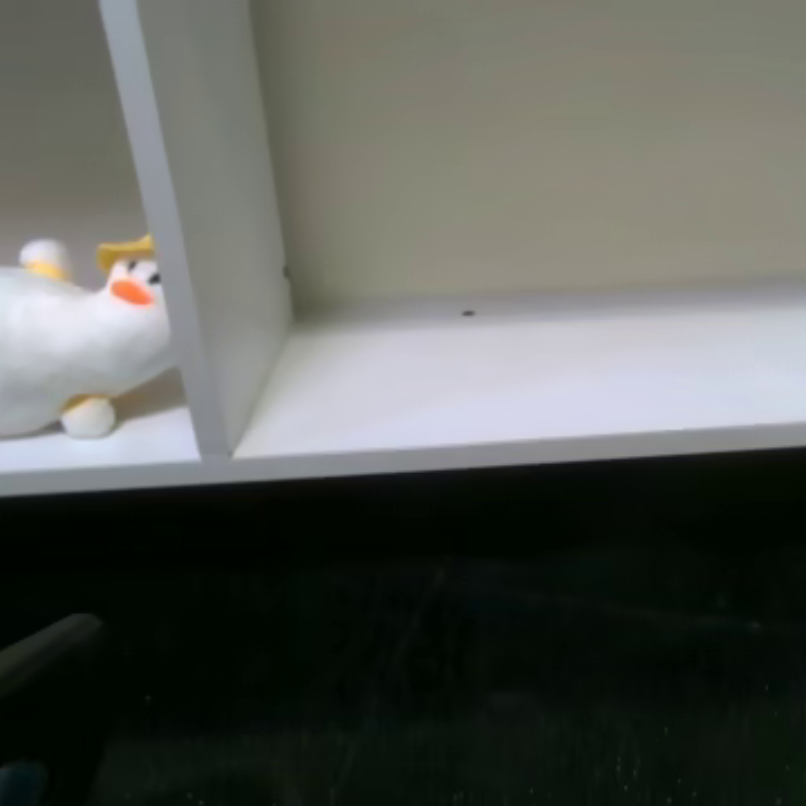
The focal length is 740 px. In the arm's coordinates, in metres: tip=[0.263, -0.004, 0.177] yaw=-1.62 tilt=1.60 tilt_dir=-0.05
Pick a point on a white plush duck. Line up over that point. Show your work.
White plush duck: at (34, 348)
Going straight down, the gripper lands: below the image
Offset right in the image ≈ -0.193 m
Offset up in the image ≈ 0.214 m
Image right, in the arm's axes = (cos(yaw), sin(yaw)) = (cos(-1.62), sin(-1.62)) = (-0.049, -0.999)
Image up, in the arm's axes = (-sin(yaw), cos(yaw)) = (0.999, -0.049)
Move = offset right × image right + offset up × image up = -0.193 × (-0.049, -0.999) + 0.214 × (0.999, -0.049) = (0.223, 0.182) m
New position = tip + move = (0.263, -0.004) + (0.223, 0.182) = (0.486, 0.178) m
Distance to move = √(0.223² + 0.182²) = 0.288 m
Lined up to begin with (within 0.02 m)? 0.288 ≥ 0.02, so no
